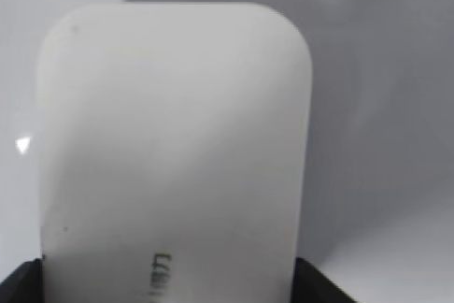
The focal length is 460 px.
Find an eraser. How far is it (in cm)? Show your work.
Pixel: (173, 221)
Edge pixels: (41, 219), (298, 219)
Size in pixels = 298 - 41 = 257 px
Physical size ~ 6.0 cm
Depth = focal length * physical size / size in pixels = 460 * 6.0 / 257 = 10.7 cm
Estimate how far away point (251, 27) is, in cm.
9.6
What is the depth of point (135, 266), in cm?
10.9
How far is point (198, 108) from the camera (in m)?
0.101
